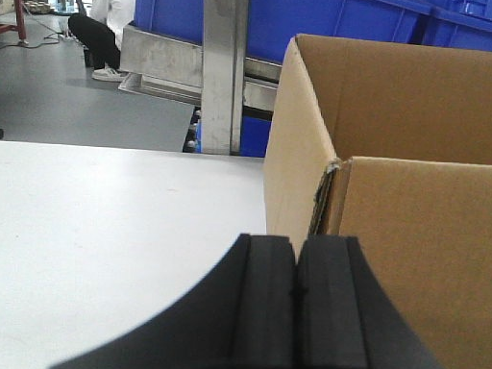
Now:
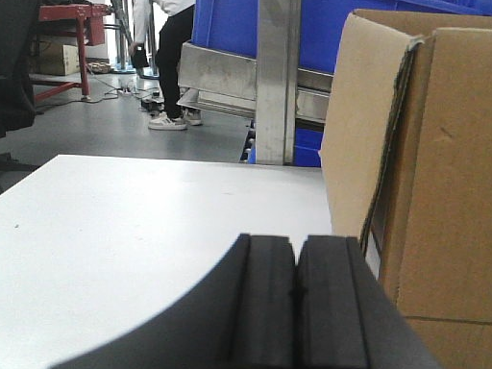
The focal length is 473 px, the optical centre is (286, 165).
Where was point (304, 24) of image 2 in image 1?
[252, 12]
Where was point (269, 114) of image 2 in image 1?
[215, 105]
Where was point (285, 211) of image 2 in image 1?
[230, 210]
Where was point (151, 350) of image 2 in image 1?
on the gripper
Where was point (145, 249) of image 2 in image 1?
[85, 257]
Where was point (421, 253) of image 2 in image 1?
hidden
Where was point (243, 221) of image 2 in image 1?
[187, 222]
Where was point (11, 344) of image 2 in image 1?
out of view
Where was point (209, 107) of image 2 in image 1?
[153, 91]
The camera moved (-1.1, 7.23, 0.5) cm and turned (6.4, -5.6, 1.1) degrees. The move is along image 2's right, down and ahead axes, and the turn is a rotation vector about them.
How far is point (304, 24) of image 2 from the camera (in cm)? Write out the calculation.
In image 1: (252, 12)
Lens distortion: small
Without the rotation = (252, 12) rotated by (-6.4, 5.6, -1.1) degrees = (296, 69)
Parallax in y = 69 - 24 = 45 px
Pixels from centre = 69 - 165 = -96 px
Depth = (focal length · move down - pixels from centre · move ahead) / parallax = (473 · 7.23 - (-96) · 0.5) / 45 = (3419.79 - (-48)) / 45 = 3467.79 / 45 = 77.1 cm
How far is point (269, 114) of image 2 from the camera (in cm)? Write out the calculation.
In image 1: (215, 105)
Lens distortion: small
Without the rotation = (215, 105) rotated by (-6.4, 5.6, -1.1) degrees = (262, 159)
Parallax in y = 159 - 114 = 45 px
Pixels from centre = 159 - 165 = -6 px
Depth = (focal length · move down - pixels from centre · move ahead) / parallax = (473 · 7.23 - (-6) · 0.5) / 45 = (3419.79 - (-3)) / 45 = 3422.79 / 45 = 76.1 cm
